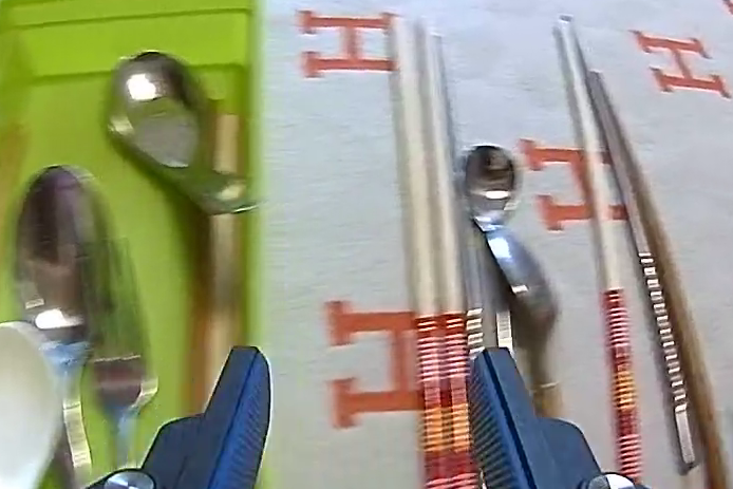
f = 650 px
In image pixel coordinates, with x growing rightward, does the white spoon at (3, 386) have a smaller x value than the metal spoon at (162, 110)?
Answer:
yes
Would the NumPy slice img[:, img.shape[1] // 2:] include the part of the green utensil tray at (26, 105)?
Answer:
no
With y measured upward from the image's bottom edge, is the y of the white spoon at (3, 386) less than the y of the metal spoon at (162, 110)?
Answer:
yes
Suppose this photo were printed on window glass so it reads correctly from indoors. Seen from indoors, is the metal spoon at (162, 110) to the right or left of the white spoon at (3, 386)?
Answer:
right
